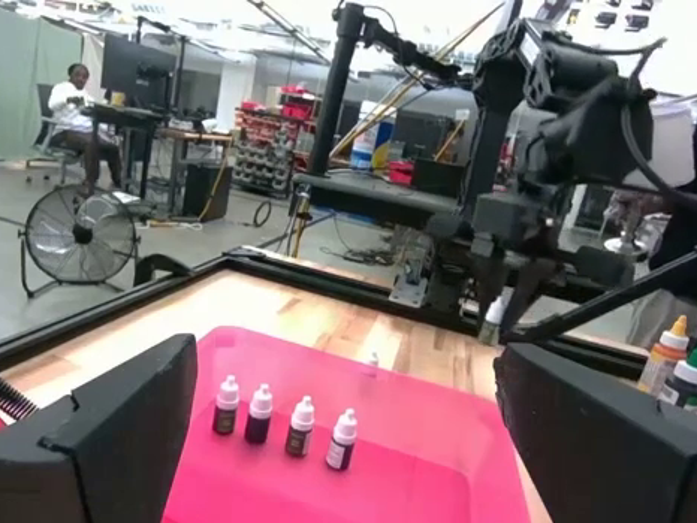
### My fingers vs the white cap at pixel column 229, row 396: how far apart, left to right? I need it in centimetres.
8.0 left

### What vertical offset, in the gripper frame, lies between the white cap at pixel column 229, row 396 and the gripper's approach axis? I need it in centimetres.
19.2 down

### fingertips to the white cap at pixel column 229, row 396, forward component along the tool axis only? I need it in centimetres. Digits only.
26.8

